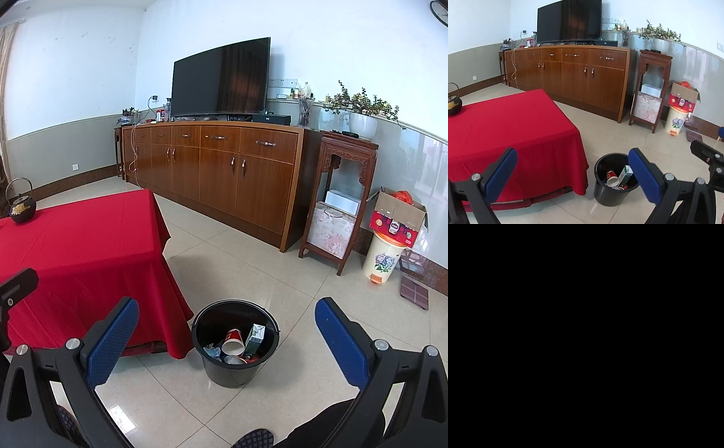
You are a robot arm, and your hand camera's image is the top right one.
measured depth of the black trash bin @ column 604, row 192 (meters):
0.51
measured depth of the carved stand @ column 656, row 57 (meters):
0.97
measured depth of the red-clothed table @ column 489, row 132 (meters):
0.40
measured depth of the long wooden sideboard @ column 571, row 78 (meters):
1.49
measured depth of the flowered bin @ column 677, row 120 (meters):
1.14
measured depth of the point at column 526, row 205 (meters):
0.47
